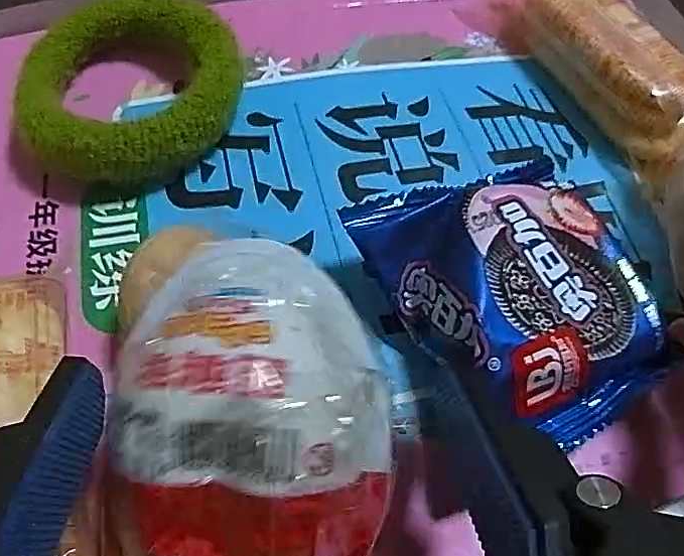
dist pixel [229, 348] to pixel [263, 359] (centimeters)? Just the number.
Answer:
0.6
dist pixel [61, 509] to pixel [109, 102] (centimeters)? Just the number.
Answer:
14.5
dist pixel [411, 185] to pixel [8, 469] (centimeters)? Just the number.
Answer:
13.8
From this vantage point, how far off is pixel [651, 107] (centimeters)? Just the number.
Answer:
18.0
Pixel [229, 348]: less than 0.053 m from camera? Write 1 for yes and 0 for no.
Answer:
0
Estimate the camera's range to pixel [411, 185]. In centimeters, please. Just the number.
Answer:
18.4
